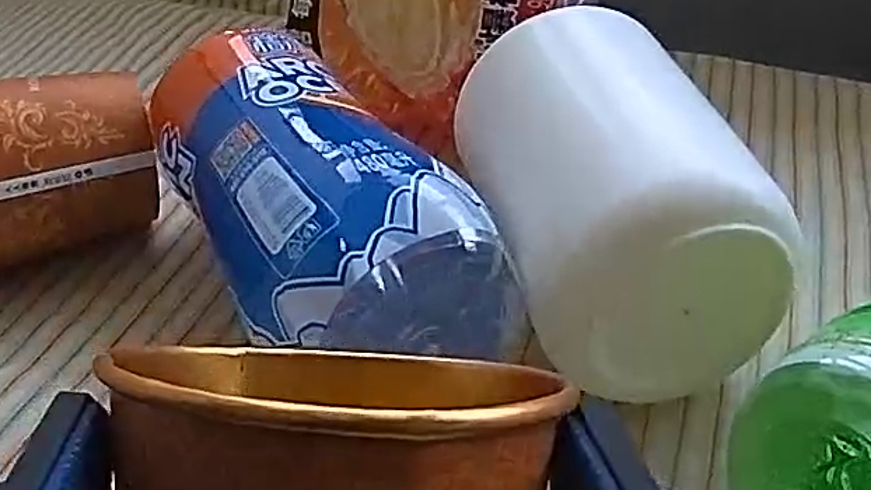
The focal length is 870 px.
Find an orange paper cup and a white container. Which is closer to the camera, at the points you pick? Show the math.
Orange paper cup: at (2, 172), depth ≈ 25.1 cm
White container: at (654, 248), depth ≈ 18.0 cm
Compare the depths: 18.0 < 25.1
Closer to the camera: white container
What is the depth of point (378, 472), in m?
0.089
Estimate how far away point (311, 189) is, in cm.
19.9
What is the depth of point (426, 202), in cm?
19.1
